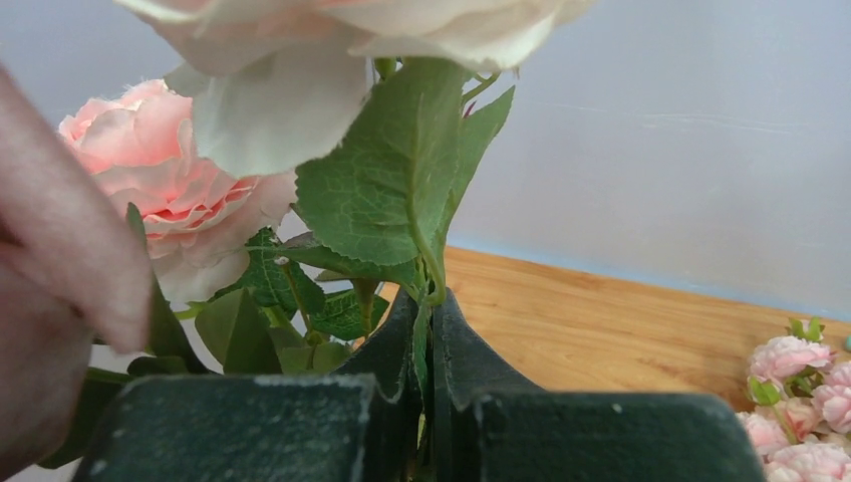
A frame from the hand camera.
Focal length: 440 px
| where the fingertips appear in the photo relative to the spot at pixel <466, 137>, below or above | below |
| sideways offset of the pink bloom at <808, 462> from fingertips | 29.8 centimetres right |
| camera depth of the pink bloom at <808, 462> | 34.0 centimetres |
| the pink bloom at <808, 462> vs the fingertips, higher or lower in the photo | lower |
